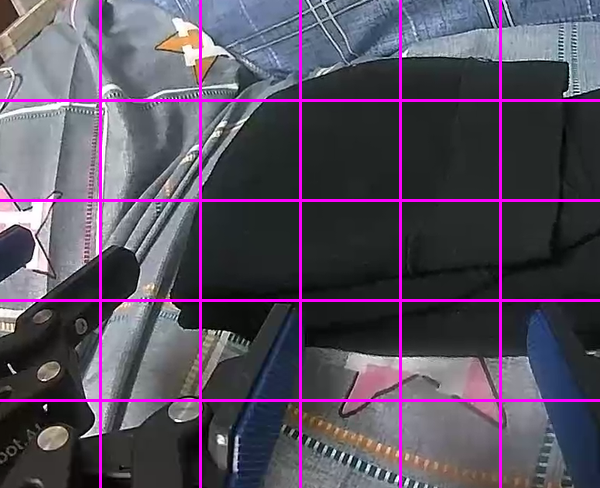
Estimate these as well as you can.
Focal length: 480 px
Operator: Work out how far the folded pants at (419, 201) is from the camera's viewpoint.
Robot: 19.0 cm
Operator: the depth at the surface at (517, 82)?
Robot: 19.5 cm
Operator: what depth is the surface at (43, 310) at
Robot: 13.2 cm
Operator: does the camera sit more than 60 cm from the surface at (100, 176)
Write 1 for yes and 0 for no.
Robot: 0
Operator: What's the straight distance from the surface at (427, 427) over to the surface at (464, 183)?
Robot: 10.1 cm
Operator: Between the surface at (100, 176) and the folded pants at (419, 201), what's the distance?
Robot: 31.0 cm
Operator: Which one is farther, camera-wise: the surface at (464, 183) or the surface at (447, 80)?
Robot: The surface at (447, 80)
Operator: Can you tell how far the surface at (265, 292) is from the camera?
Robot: 20.8 cm
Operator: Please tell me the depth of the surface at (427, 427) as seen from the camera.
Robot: 17.6 cm
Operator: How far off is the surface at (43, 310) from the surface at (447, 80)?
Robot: 20.0 cm
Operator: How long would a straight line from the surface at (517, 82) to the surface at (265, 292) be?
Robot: 15.0 cm
